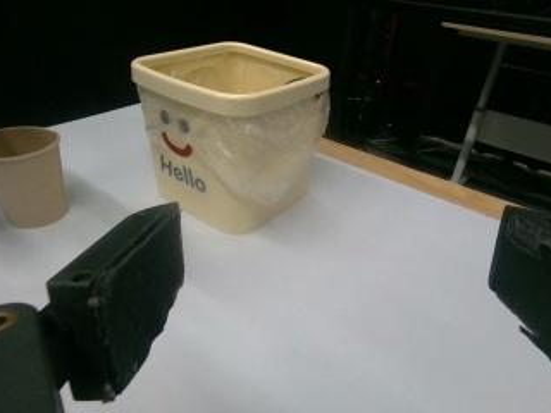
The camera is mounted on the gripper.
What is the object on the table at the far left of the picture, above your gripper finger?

It is a brown paper cup.

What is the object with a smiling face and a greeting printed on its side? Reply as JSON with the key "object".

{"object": "small trash bin"}

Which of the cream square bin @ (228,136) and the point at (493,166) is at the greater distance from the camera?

The point at (493,166)

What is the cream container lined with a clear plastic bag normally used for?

Holding trash

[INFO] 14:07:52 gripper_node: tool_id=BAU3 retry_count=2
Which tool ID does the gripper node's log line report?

BAU3

